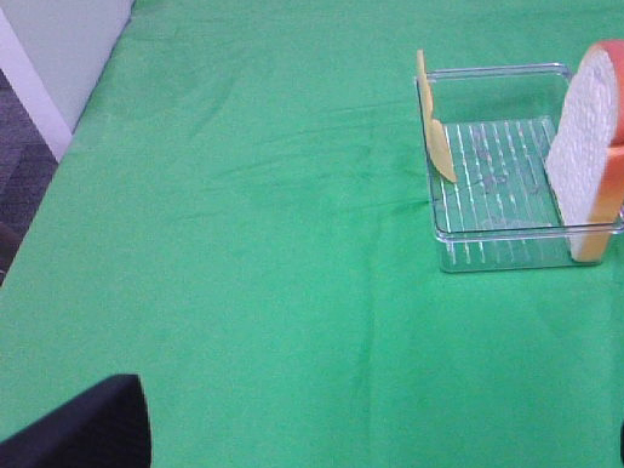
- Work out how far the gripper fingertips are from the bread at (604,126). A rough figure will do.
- roughly 12 in
